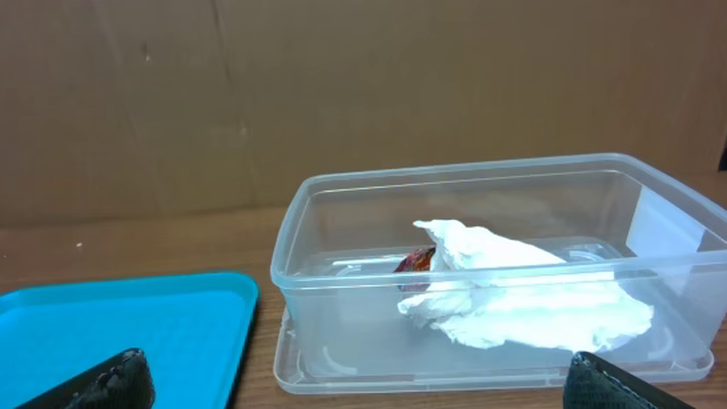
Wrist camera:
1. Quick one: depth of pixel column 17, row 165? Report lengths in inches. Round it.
About 25 inches.
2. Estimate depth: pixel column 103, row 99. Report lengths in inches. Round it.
About 23 inches.
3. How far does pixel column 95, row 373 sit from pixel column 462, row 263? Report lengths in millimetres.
About 312 millimetres.
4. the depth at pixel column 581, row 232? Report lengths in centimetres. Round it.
About 47 centimetres.
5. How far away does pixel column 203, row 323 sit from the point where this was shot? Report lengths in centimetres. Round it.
About 41 centimetres.
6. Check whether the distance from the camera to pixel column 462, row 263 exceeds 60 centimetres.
No.
